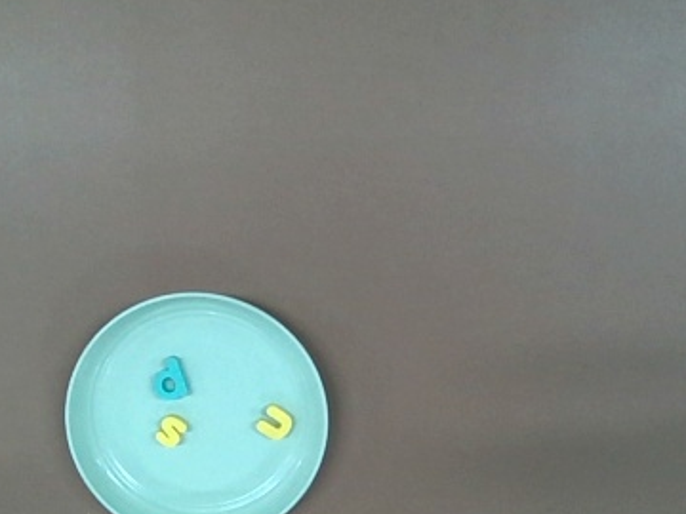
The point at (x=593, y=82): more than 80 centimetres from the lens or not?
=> No
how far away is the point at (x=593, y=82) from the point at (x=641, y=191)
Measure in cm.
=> They're about 8.8 centimetres apart.
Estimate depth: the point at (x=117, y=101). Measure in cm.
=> Its depth is about 54.3 centimetres.
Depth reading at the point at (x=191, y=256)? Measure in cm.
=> That's 55.6 centimetres.
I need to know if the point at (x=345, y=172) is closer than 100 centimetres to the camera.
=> Yes
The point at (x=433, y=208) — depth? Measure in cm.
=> 56.4 centimetres.
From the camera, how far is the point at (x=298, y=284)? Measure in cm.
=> The depth is 56.3 centimetres.
